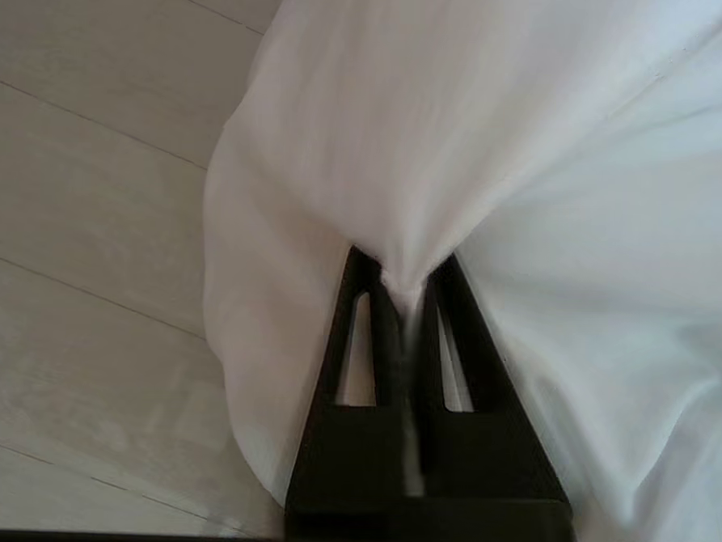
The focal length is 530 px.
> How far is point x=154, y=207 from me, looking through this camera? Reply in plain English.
In this image, the depth of point x=154, y=207 is roughly 0.646 m.
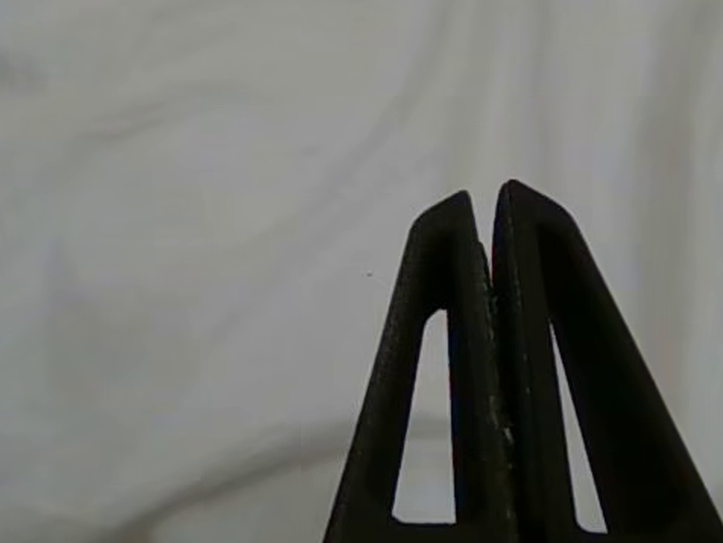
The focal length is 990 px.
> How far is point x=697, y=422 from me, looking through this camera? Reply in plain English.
In this image, the depth of point x=697, y=422 is roughly 0.205 m.
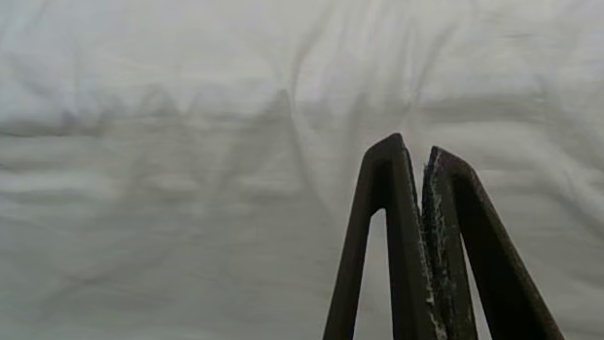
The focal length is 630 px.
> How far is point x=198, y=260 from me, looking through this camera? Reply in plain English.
In this image, the depth of point x=198, y=260 is roughly 0.417 m.
